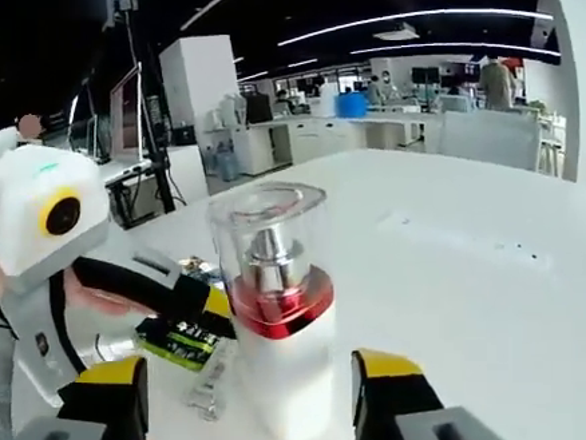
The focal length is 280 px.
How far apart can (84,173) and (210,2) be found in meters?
4.215

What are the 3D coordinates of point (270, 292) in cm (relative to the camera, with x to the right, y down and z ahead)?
(-0.8, 2.7, 10.2)

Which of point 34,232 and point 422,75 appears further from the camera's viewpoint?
point 422,75

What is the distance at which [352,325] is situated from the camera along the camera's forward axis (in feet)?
0.825

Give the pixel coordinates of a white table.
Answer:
(519, 300)

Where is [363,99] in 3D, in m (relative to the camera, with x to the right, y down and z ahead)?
(0.763, -1.245, 2.691)

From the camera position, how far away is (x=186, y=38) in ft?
12.046

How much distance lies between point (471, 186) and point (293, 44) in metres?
5.381

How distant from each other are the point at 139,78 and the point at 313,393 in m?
0.675

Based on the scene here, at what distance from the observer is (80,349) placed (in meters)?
0.197

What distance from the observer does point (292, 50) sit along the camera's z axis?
495.0 centimetres

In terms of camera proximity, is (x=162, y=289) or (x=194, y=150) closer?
(x=162, y=289)

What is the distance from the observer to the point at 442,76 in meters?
3.883

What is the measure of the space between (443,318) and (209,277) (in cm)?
28.3

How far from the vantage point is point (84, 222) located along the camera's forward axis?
0.118 meters

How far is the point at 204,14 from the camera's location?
3.315m

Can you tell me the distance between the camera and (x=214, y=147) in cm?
404.5

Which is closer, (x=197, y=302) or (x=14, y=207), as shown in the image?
(x=14, y=207)
